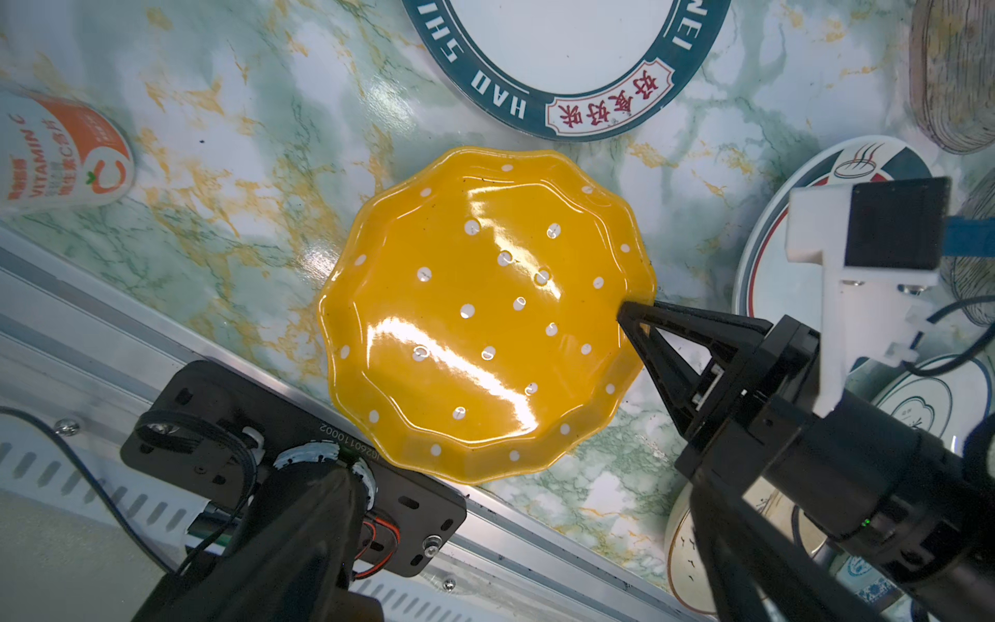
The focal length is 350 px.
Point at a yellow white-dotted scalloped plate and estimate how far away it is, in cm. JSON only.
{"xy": [485, 364], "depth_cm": 23.0}
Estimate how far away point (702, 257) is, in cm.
25.1
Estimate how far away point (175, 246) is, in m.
0.18
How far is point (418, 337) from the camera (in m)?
0.21
